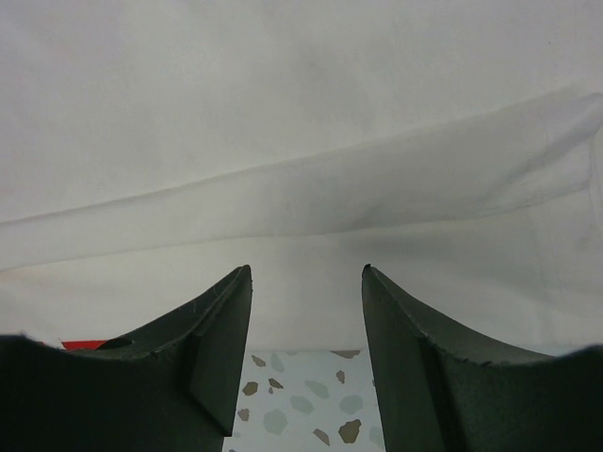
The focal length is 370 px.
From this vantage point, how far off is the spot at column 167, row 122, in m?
0.206 m

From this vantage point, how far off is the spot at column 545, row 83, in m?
0.152 m

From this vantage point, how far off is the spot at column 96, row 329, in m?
0.266 m

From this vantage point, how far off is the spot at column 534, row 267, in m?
0.172 m

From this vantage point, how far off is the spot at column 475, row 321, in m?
0.186 m

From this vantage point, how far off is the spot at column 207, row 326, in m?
0.087 m

